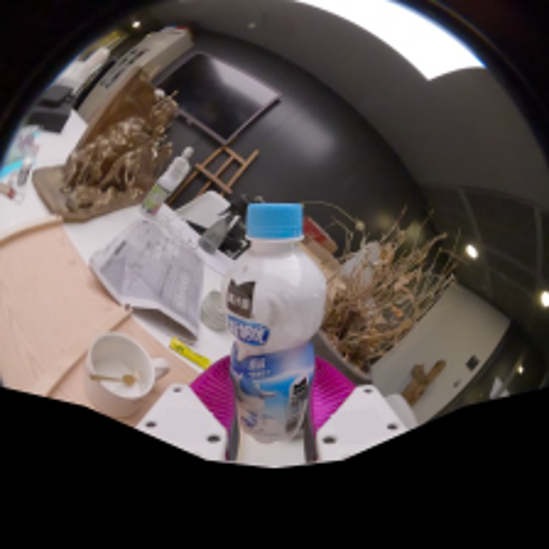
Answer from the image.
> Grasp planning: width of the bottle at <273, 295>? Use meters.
0.043 m
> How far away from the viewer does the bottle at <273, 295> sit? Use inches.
Roughly 3.5 in.
